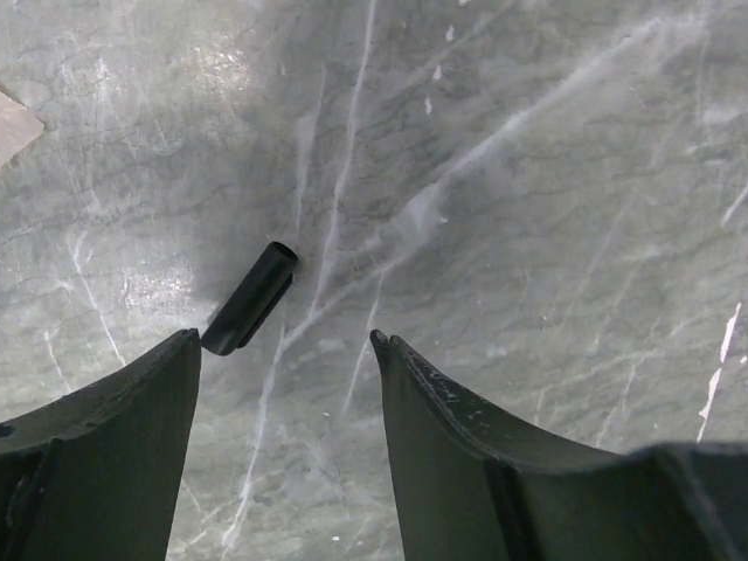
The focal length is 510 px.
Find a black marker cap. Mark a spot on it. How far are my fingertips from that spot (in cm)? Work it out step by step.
Where the fingertips would meet: pixel (290, 343), depth ≈ 14.9 cm
Black marker cap: pixel (250, 298), depth ≈ 16.2 cm
Forward = object depth - fingertip depth = 16.2 - 14.9 = 1.3 cm
Right of the fingertips ≈ -1.3 cm
Down from the fingertips ≈ -1.3 cm
Straight-line distance = √(forward² + right² + down²) = √(1.3² + (-1.3)² + (-1.3)²) = 2.3 cm
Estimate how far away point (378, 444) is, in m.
0.198
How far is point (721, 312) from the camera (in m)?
0.177
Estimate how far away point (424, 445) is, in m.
0.088
